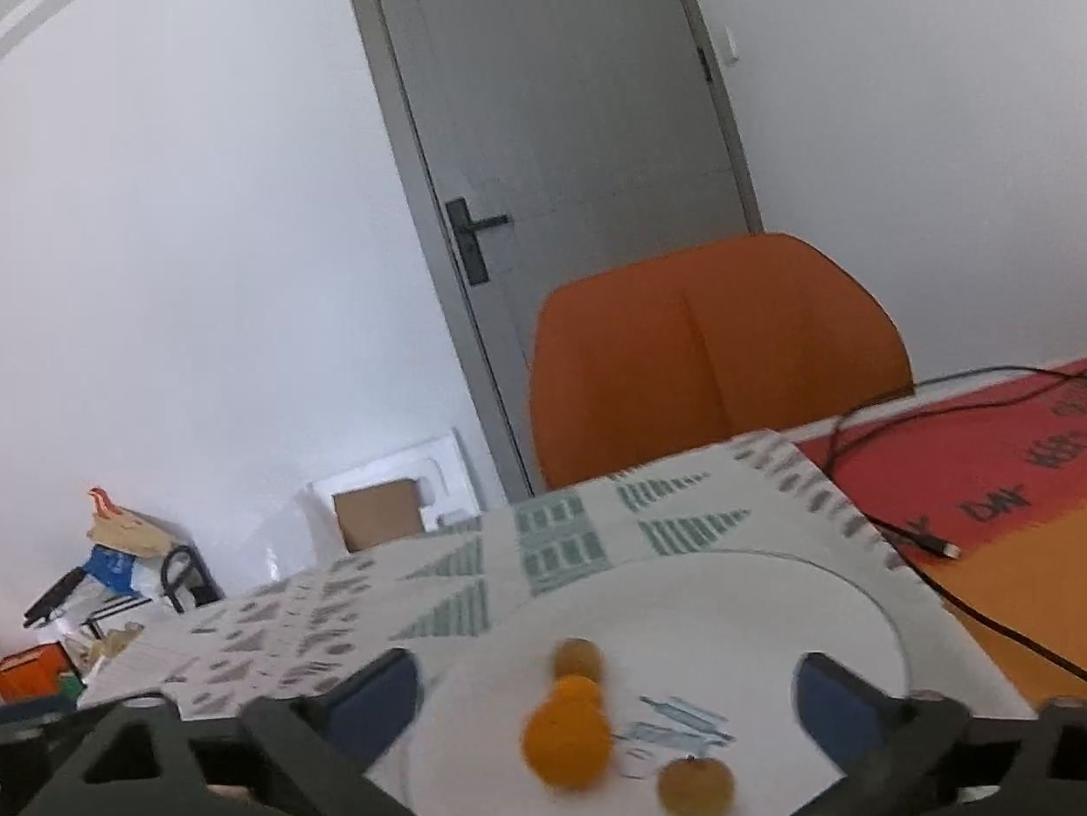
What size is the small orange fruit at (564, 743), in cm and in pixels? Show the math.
Physical span ≈ 3.7 cm
Opposite edges: (521, 740), (612, 747)
Apparent span = sqrt((612 - 521)^2 + (747 - 740)^2) = 91 px
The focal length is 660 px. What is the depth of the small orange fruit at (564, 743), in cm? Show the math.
Depth = focal length * physical span / apparent span = 660 * 3.7 / 91 = 26.8 cm
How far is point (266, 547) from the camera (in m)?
1.581
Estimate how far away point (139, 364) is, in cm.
151.9
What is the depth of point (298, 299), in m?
1.540
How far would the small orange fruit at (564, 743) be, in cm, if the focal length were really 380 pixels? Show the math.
Depth = focal length * physical span / apparent span = 380 * 3.7 / 91 = 15.5 cm
